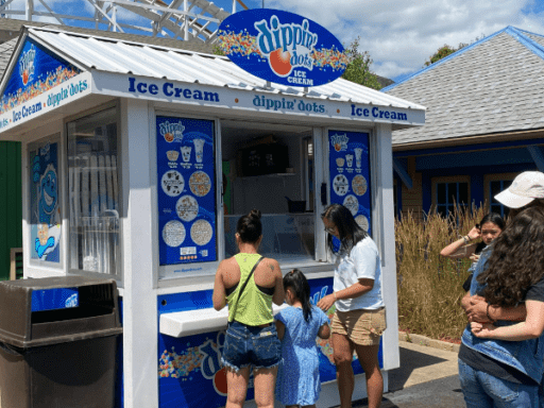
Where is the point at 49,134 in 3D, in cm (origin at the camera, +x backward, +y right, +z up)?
(-565, -217, 68)

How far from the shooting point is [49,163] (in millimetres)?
5738

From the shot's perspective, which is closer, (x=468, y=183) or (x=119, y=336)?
(x=119, y=336)

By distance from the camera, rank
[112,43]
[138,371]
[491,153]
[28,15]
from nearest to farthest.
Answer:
[138,371] → [112,43] → [491,153] → [28,15]

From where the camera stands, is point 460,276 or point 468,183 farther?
point 468,183

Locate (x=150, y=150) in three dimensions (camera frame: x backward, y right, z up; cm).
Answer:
(-448, -93, 41)

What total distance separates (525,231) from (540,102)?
305 inches

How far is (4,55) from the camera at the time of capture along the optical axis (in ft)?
29.5

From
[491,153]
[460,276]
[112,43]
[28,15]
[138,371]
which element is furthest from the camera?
[28,15]

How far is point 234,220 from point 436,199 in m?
6.70

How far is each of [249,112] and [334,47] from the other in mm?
1219

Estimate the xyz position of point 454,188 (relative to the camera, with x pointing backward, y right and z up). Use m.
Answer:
(-10.79, 3.28, 0.28)

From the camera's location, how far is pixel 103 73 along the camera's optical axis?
4060 mm

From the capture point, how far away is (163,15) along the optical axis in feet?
87.0

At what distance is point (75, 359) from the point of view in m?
4.12

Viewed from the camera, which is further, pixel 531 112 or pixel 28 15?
pixel 28 15

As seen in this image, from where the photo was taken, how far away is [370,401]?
486 centimetres

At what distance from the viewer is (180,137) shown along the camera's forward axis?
473cm

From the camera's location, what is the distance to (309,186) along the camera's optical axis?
5.86m

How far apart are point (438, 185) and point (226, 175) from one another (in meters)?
5.03

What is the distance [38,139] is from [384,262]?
3.70 m

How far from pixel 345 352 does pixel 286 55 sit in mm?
2596

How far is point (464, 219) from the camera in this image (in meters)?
8.94
